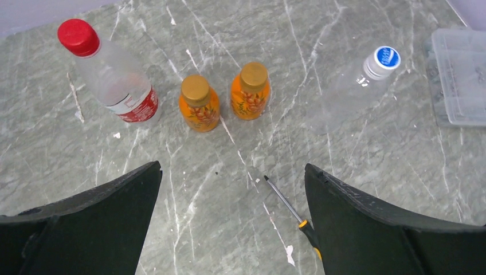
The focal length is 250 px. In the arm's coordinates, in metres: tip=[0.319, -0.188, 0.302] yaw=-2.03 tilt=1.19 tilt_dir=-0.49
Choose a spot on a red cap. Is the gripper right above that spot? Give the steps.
Red cap: at (76, 34)
Where the gripper would land: (222, 198)
Offset right in the image ≈ -0.145 m
Offset up in the image ≈ 0.130 m
Image right, in the arm's axes = (cos(yaw), sin(yaw)) = (cos(-2.03), sin(-2.03)) = (-0.443, -0.896)
Image up, in the arm's axes = (-sin(yaw), cos(yaw)) = (0.896, -0.443)
Move = offset right × image right + offset up × image up = -0.145 × (-0.443, -0.896) + 0.130 × (0.896, -0.443) = (0.181, 0.072) m
New position = tip + move = (0.319, -0.188) + (0.181, 0.072) = (0.500, -0.116) m
Length of the move = √(0.181² + 0.072²) = 0.195 m
Lined up (within 0.02 m)? 0.195 ≥ 0.02, so no
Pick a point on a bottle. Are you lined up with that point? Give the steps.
Bottle: at (360, 85)
Where the gripper would land: (222, 198)
Offset right in the image ≈ 0.159 m
Offset up in the image ≈ 0.125 m
Image right, in the arm's axes = (cos(yaw), sin(yaw)) = (cos(-2.03), sin(-2.03)) = (-0.443, -0.896)
Image up, in the arm's axes = (-sin(yaw), cos(yaw)) = (0.896, -0.443)
Move = offset right × image right + offset up × image up = 0.159 × (-0.443, -0.896) + 0.125 × (0.896, -0.443) = (0.042, -0.198) m
New position = tip + move = (0.319, -0.188) + (0.042, -0.198) = (0.361, -0.386) m
Length of the move = √(0.042² + (-0.198)²) = 0.202 m
Lined up (within 0.02 m)? 0.202 ≥ 0.02, so no
